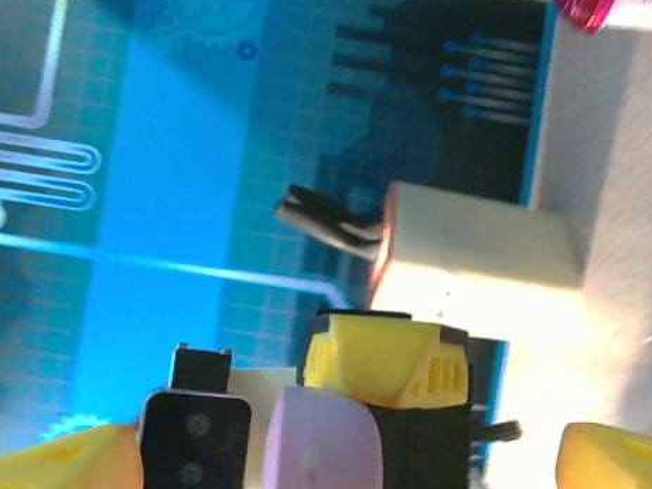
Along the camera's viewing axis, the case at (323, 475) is 11.8 centimetres out.
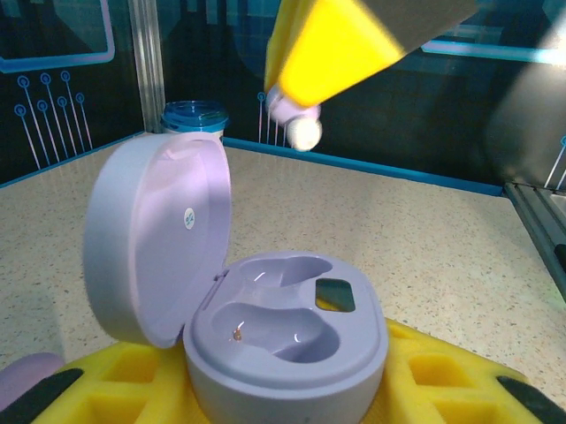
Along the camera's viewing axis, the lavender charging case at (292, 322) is 6.7 centimetres out.
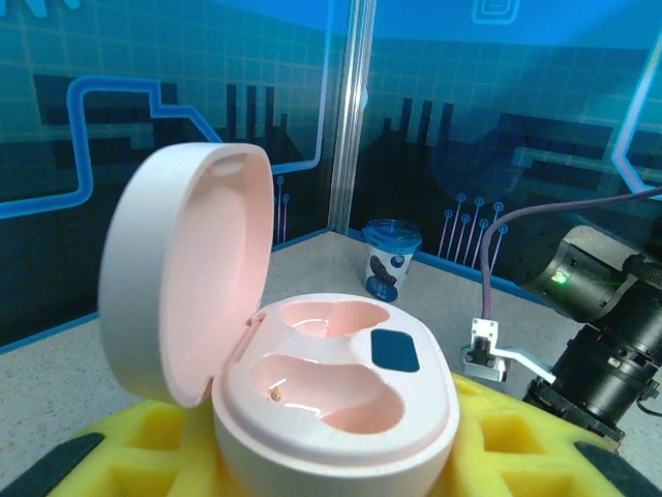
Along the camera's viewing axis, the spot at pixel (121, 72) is 49.5 centimetres out.
